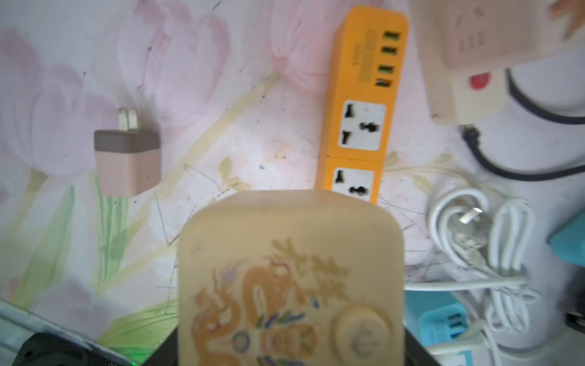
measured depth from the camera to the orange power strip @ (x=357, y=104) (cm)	15.4
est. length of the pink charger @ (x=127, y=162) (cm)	6.5
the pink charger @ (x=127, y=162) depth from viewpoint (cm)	14.5
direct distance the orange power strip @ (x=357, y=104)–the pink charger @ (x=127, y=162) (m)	0.171
